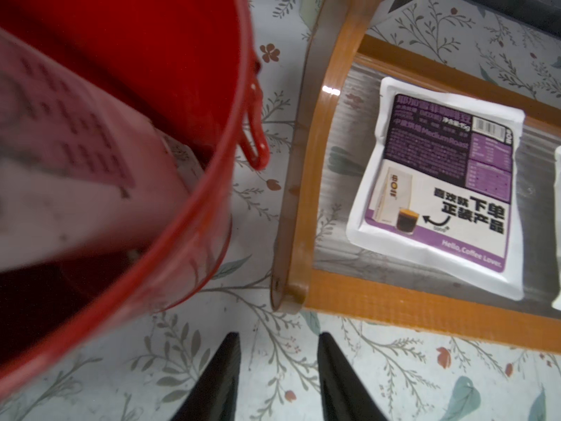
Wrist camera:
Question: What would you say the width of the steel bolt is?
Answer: Not found.

Question: Need depth of the purple bag from the camera.
Answer: 14.2 cm.

